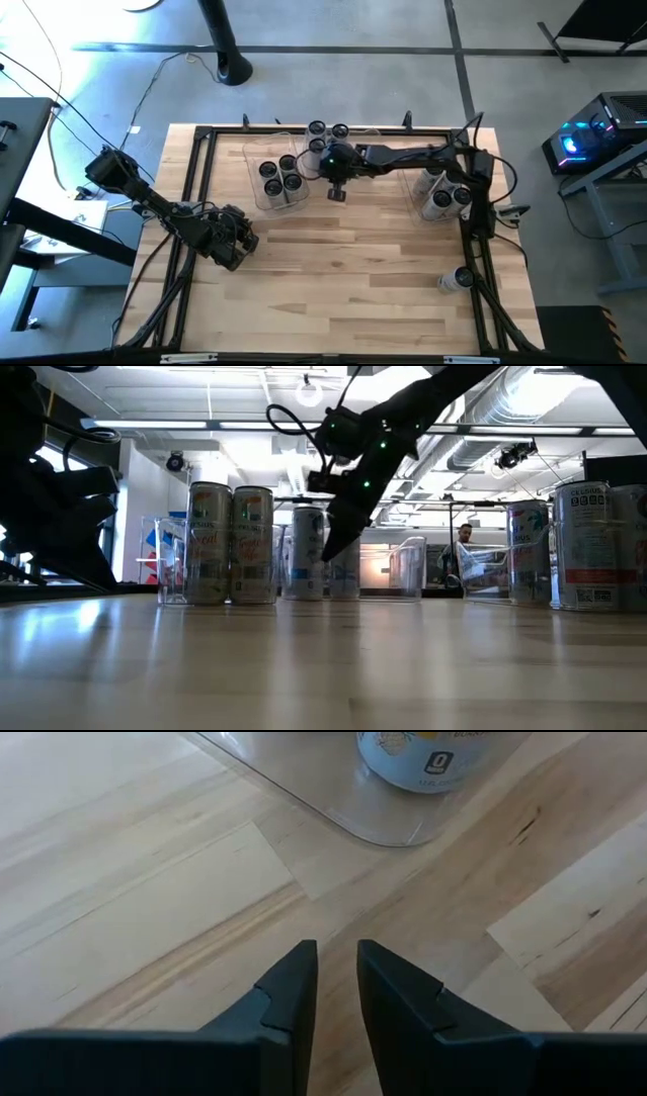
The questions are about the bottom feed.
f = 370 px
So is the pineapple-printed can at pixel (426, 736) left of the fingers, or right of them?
right

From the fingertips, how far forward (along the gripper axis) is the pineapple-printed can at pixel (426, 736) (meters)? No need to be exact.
0.04 meters

